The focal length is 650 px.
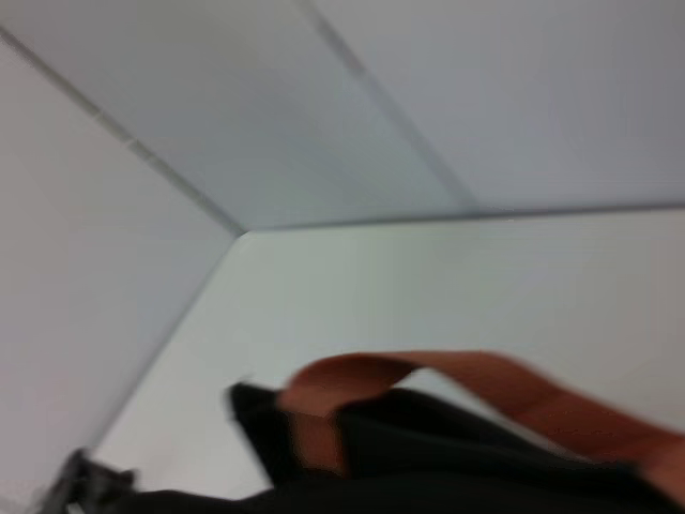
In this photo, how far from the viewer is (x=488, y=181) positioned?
1.657ft

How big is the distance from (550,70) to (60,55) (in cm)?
47.7

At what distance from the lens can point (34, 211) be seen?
736mm

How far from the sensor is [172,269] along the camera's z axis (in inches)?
33.50

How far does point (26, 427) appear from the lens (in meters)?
0.748

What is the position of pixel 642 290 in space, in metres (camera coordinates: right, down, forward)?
(0.186, 0.020, 0.415)

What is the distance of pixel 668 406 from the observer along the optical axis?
1.182 feet

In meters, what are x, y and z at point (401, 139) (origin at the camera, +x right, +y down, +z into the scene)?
(0.041, -0.093, 0.505)

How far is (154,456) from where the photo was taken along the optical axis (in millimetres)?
683

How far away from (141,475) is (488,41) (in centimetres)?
54.6

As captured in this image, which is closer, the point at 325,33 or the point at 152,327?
the point at 325,33

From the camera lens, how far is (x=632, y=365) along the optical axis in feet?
1.281

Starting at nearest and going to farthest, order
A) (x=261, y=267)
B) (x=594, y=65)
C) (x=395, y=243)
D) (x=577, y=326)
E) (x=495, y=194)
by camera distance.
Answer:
(x=594, y=65), (x=577, y=326), (x=495, y=194), (x=395, y=243), (x=261, y=267)

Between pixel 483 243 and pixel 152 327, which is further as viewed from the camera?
pixel 152 327

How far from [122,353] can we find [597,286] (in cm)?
59.6

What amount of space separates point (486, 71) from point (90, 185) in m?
0.539

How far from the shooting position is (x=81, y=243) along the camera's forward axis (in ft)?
2.533

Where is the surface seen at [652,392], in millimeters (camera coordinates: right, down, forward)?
(172, 76, 371)

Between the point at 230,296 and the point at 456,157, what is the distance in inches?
15.40

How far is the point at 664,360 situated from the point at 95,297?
0.637 metres

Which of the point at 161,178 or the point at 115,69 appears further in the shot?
the point at 161,178

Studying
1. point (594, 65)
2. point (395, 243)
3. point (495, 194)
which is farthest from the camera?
point (395, 243)

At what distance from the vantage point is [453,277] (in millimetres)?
545
